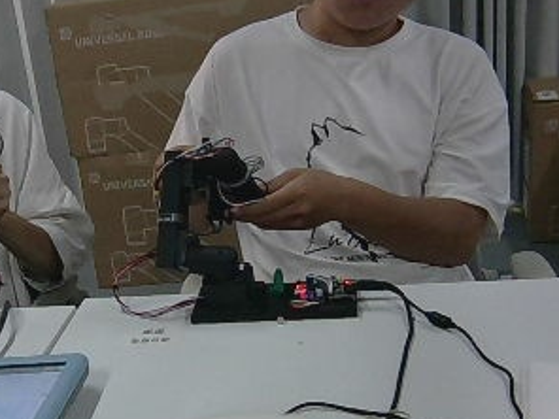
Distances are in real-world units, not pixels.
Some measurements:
How far would I have to move to get from the point at (144, 348) to the point at (293, 121) in a straight line?
Approximately 0.5 m.

Can you tell if the point at (548, 393) is more than 2 m away from the camera?
No.

How far is the point at (554, 70) away from the point at (133, 63)?
About 1.5 m.

Give me the depth of the point at (133, 63).
2.8 m.

Nearer to camera: the point at (293, 121), or the point at (144, 348)?
the point at (144, 348)

What is the depth value of the point at (323, 55)?
Estimated at 1.4 m.

Camera-to-point at (335, 89) range?
About 1.4 m from the camera.

